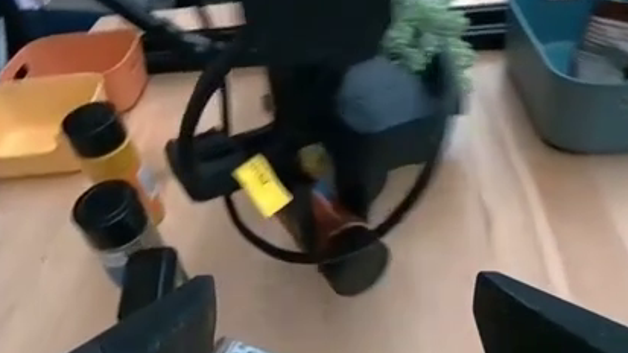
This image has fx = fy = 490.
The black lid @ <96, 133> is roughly 0.04 m across.
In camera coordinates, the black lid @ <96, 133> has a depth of 0.35 m.
